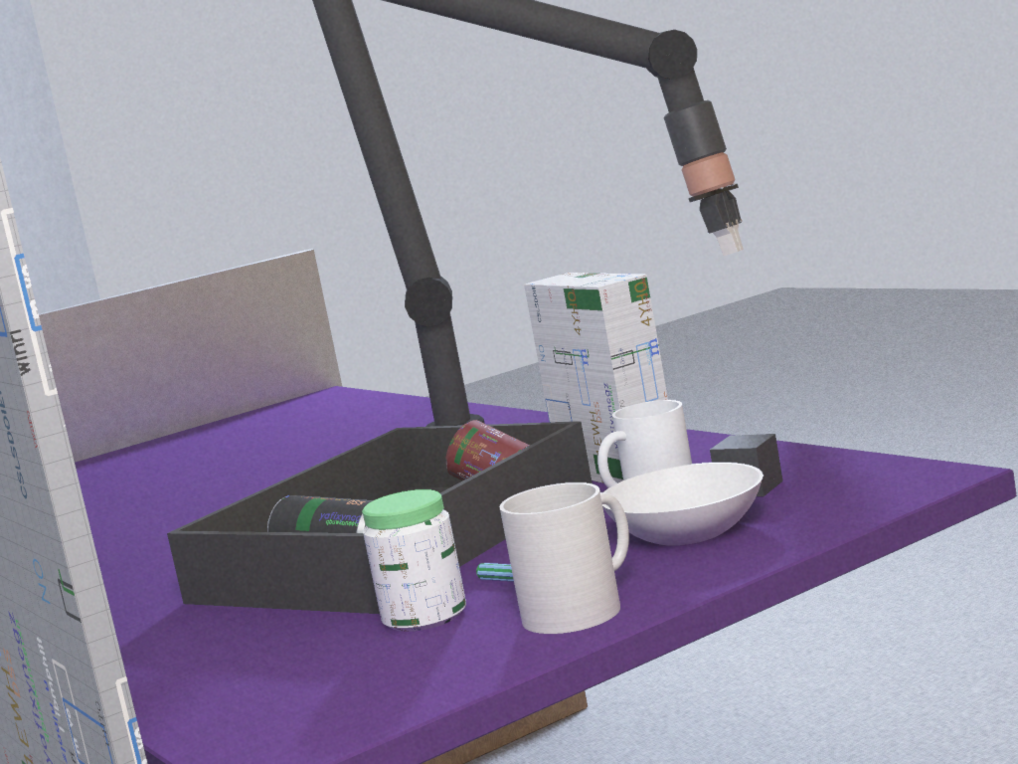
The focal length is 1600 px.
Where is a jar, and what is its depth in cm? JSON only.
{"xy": [413, 560], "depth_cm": 138.5}
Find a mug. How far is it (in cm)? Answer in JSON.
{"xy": [564, 556], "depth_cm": 131.7}
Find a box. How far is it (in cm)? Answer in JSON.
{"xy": [595, 352], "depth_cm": 171.6}
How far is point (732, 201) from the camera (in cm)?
206.1
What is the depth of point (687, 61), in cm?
200.9
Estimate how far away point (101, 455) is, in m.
2.498
